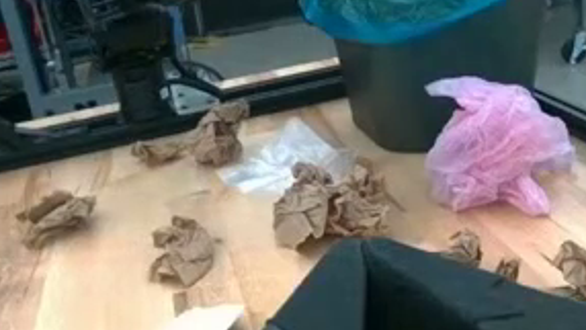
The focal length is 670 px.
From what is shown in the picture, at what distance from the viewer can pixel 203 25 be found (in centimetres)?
505.3

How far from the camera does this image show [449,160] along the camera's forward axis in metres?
0.487

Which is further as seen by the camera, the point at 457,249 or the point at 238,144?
the point at 238,144

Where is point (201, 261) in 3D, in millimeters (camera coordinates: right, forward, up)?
(-65, 476, -69)

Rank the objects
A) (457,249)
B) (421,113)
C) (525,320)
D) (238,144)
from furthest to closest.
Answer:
(238,144) > (421,113) > (457,249) > (525,320)

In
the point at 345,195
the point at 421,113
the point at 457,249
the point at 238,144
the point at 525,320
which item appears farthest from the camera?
the point at 238,144

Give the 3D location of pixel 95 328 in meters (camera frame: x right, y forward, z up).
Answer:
(-0.127, 0.426, -0.105)

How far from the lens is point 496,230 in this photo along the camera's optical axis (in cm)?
46.0

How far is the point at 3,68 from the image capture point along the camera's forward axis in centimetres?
287.3

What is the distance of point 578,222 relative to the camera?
455 mm

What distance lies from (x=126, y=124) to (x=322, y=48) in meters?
3.575

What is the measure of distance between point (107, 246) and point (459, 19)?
0.329m

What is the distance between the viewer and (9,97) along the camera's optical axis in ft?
9.625

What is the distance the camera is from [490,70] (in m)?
0.558

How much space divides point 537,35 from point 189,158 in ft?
1.156

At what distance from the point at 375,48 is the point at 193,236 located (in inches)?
8.59

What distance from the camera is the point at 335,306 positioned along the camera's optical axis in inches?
3.11

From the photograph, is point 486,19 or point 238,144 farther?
point 238,144

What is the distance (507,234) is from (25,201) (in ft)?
1.442

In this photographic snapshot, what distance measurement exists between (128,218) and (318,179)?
17.0 cm

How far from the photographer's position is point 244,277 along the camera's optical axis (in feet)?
1.493

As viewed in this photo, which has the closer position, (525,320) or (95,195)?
(525,320)

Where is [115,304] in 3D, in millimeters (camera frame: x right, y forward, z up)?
(-120, 451, -94)
